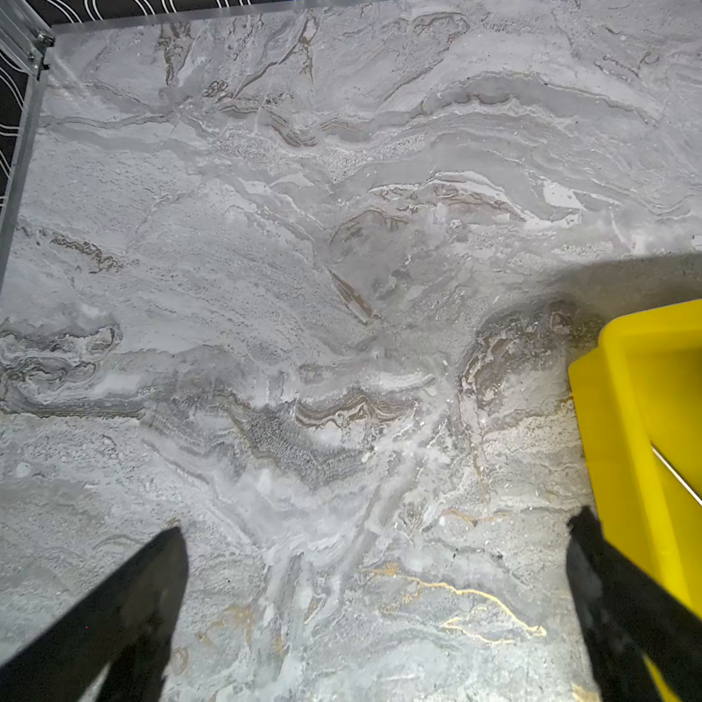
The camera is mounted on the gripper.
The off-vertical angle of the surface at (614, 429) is 3°.
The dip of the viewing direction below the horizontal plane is 73°.
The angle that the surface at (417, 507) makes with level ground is 0°.
